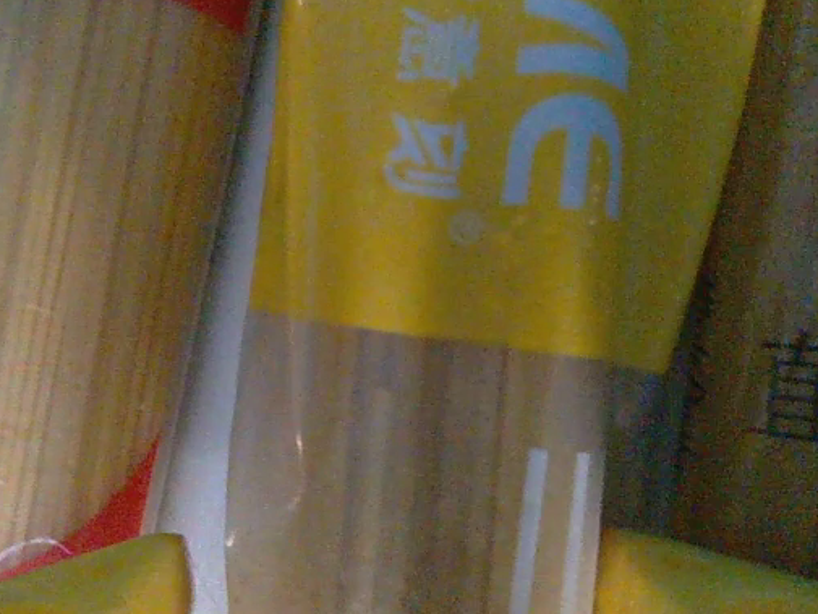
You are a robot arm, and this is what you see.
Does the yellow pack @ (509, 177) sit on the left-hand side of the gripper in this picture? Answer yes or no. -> No.
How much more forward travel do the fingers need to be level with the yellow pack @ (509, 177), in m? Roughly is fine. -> Approx. 0.01 m.
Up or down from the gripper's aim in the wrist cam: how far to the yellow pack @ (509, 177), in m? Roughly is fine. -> Up by 0.05 m.
